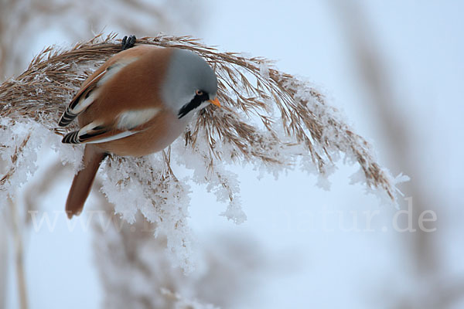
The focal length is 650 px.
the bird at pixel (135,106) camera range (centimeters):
32.1
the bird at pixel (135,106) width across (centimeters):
5.2
